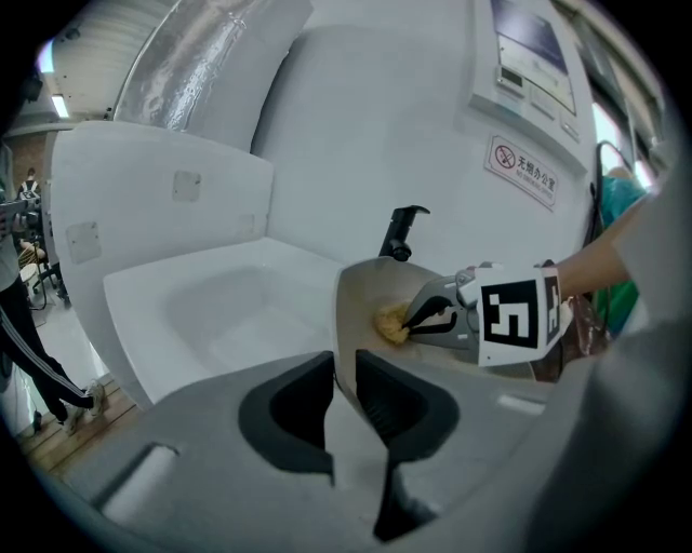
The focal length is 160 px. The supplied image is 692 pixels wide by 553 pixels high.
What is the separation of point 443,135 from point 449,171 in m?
0.098

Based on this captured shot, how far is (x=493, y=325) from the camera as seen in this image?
4.64 inches

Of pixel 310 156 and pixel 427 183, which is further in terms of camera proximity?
pixel 310 156

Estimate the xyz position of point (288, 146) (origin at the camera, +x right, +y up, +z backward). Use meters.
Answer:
(-0.169, 0.379, -0.399)

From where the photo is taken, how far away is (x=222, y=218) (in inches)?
13.12

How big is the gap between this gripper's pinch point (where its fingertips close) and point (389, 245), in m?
0.199

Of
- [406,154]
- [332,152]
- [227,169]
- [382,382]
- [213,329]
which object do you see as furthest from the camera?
[332,152]

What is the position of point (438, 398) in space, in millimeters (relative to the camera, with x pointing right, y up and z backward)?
(36, -49, -49)

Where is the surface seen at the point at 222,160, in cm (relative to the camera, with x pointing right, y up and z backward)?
(-27.7, 25.6, -27.2)

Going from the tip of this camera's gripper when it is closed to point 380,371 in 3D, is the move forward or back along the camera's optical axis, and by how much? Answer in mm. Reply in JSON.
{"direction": "back", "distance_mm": 34}

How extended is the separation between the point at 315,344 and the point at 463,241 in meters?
0.418

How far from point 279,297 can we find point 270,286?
0.096ft

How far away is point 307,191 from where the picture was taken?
0.424 metres

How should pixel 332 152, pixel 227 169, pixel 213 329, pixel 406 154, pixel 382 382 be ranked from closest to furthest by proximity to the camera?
pixel 382 382 < pixel 213 329 < pixel 227 169 < pixel 406 154 < pixel 332 152

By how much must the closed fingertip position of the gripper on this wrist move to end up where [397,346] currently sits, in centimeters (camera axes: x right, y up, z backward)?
(7.5, -6.2, -12.9)

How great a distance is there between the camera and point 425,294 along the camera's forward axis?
0.221m

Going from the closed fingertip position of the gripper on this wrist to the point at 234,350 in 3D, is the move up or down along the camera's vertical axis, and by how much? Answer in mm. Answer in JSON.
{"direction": "down", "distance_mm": 69}

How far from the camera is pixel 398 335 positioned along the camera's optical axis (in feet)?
0.785

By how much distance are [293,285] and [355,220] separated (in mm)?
227

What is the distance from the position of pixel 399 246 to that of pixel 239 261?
307mm

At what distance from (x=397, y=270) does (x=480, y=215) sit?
29.3cm

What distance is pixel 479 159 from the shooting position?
11.35 inches

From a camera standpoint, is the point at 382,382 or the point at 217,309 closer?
the point at 382,382

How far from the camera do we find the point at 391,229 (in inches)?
11.76

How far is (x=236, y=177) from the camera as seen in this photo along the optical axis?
1.068 feet

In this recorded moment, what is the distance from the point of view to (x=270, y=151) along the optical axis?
416 mm

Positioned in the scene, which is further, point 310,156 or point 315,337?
point 310,156
